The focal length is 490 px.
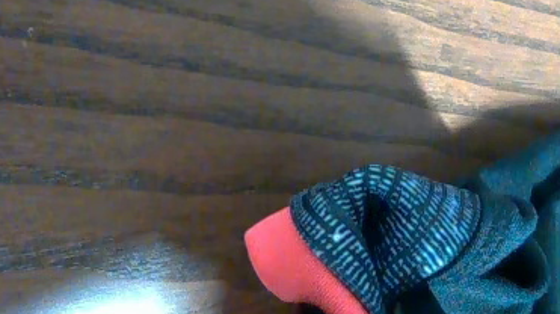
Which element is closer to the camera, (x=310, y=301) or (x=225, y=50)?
(x=310, y=301)

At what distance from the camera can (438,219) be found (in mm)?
95

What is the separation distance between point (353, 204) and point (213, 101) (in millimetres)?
36

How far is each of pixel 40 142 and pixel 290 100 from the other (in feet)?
0.161

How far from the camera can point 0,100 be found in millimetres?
86

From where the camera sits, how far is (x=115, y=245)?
0.329 ft

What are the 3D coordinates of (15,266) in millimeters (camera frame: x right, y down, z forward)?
(-44, 18, 93)

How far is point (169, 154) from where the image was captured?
0.101 meters

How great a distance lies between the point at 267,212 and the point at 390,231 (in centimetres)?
3.3

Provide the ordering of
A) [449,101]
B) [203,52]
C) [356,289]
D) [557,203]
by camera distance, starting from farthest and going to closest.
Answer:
[557,203] → [449,101] → [203,52] → [356,289]

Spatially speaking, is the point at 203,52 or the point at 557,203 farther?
the point at 557,203

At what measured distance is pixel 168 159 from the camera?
0.333ft

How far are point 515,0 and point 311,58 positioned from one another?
7.9 cm

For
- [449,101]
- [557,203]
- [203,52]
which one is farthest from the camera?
[557,203]

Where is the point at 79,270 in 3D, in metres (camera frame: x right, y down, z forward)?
(-0.036, 0.021, 0.098)

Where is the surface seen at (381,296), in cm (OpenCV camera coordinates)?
(1.8, 2.4, 8.5)

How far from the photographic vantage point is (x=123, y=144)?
0.097m

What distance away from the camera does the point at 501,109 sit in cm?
15.1

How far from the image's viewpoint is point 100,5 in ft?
0.292

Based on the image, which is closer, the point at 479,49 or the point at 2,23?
the point at 2,23

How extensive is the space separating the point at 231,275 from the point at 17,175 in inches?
1.86

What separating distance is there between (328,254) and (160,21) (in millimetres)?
53

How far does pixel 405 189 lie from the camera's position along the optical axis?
96 millimetres
